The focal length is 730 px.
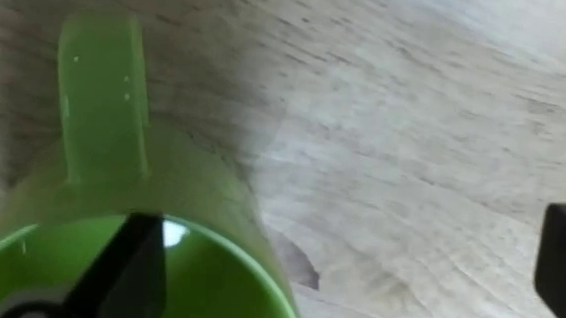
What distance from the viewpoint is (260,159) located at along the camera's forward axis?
247 millimetres

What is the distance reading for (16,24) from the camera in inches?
8.77

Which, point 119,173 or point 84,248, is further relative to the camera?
point 84,248

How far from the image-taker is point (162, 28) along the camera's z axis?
0.756 feet

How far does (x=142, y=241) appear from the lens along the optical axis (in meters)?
0.137

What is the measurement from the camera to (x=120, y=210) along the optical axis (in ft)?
0.483

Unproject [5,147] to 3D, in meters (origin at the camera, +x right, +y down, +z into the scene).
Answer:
(-0.091, -0.004, 0.232)

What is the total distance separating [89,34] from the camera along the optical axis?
6.32 inches

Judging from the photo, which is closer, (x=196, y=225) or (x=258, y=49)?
(x=196, y=225)

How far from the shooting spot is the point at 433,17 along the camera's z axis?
24.3 cm

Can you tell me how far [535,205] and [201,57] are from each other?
12.8cm

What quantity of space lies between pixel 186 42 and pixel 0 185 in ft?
0.255

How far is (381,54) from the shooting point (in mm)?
244

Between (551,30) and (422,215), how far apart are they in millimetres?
75

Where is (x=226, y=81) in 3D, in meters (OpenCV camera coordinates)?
(-0.019, -0.025, 0.238)

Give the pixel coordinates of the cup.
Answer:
(232, 299)
